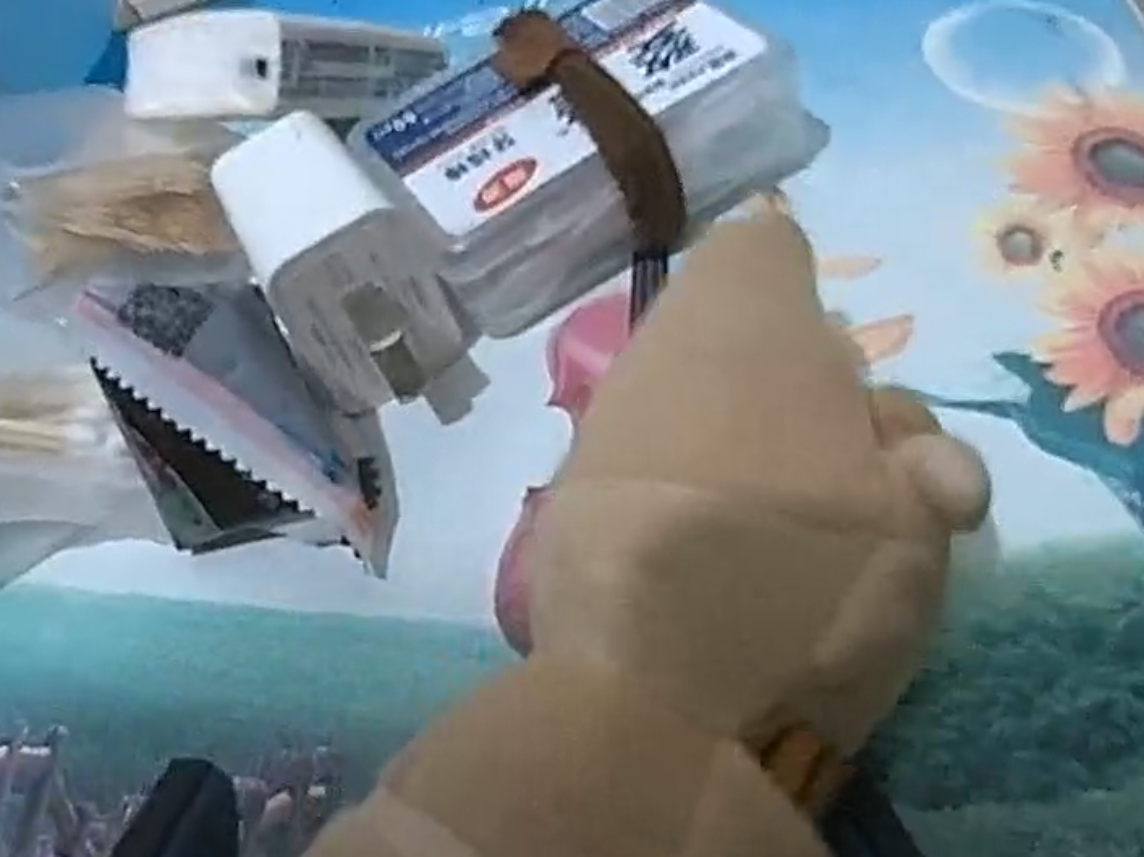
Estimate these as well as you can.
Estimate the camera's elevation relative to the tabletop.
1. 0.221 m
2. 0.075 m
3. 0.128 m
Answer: 3
